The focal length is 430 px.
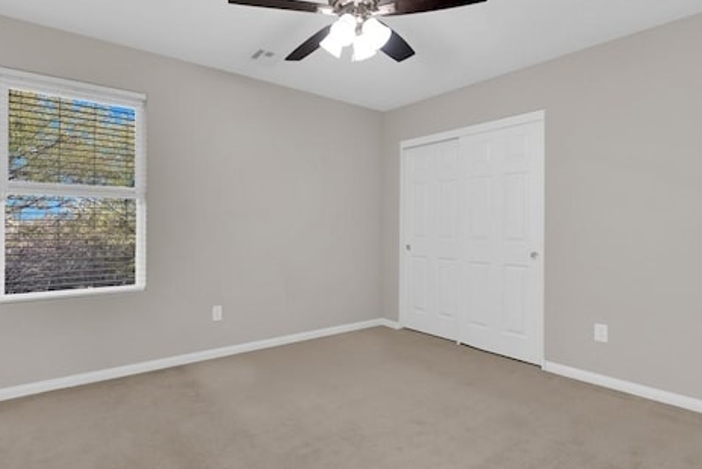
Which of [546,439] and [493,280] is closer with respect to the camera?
[546,439]

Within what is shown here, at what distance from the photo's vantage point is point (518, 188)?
3.83 metres

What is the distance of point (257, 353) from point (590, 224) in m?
2.90

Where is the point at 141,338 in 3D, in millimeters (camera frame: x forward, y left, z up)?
(3205, 1635, -805)

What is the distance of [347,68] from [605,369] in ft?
10.1

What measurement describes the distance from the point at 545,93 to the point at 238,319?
3233 mm

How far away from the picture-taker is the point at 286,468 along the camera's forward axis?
2005mm

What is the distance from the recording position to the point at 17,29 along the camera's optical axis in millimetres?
2633

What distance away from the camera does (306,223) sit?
4.30 metres

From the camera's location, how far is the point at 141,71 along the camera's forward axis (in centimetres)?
317

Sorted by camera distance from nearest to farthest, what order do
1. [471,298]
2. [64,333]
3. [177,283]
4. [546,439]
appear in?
[546,439] → [64,333] → [177,283] → [471,298]

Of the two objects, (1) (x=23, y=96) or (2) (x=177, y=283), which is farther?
(2) (x=177, y=283)

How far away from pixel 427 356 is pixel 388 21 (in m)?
2.72

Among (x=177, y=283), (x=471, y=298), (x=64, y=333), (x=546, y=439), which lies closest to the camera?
(x=546, y=439)

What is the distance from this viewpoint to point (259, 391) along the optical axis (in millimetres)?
2936

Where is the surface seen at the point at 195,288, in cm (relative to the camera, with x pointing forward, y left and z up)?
(351, 132, -45)

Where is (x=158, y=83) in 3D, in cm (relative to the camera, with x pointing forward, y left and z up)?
(325, 154, 119)

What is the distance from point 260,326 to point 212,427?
1590 millimetres

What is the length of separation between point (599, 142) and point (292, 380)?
2878 mm

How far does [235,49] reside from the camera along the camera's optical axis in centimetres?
318

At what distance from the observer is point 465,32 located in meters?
3.00

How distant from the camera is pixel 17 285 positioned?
8.84ft
